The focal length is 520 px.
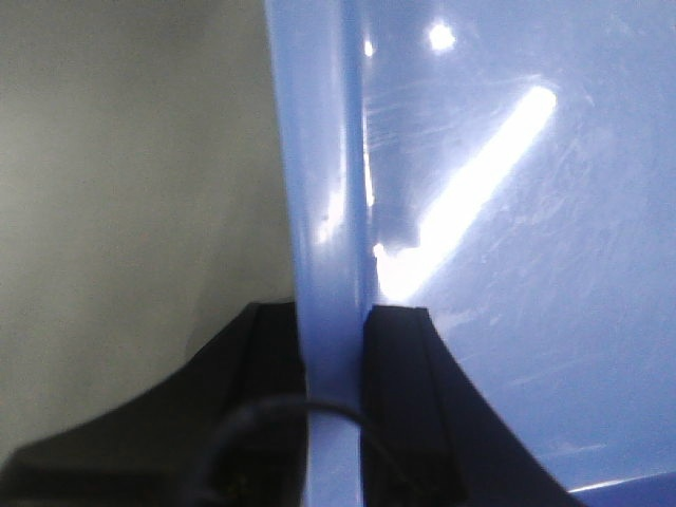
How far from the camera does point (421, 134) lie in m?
0.15

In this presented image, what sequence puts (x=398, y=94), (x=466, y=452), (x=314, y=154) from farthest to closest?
1. (x=398, y=94)
2. (x=314, y=154)
3. (x=466, y=452)

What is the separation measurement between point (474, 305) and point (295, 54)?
0.362ft

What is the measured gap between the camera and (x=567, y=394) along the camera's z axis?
0.18 m

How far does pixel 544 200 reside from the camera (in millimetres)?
159

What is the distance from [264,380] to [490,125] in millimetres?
101

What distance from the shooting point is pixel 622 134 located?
0.498 feet

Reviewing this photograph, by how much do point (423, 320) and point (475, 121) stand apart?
0.226ft

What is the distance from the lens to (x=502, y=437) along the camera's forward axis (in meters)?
0.07

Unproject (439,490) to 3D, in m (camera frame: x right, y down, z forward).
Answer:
(0.013, 0.030, 0.061)

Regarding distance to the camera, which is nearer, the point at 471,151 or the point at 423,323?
the point at 423,323

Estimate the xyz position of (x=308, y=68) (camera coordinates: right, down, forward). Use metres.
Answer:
(-0.003, -0.029, 0.093)

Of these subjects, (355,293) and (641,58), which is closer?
(355,293)

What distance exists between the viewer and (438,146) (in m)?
0.15

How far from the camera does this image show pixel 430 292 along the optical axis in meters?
0.17

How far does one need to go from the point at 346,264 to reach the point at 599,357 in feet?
0.39

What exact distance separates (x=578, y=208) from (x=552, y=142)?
2.3 centimetres

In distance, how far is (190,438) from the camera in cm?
6.2

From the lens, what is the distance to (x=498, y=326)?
0.17 meters

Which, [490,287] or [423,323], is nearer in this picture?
[423,323]

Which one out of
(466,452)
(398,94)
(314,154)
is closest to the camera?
(466,452)

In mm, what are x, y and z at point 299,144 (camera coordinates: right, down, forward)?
(-5, -16, 96)
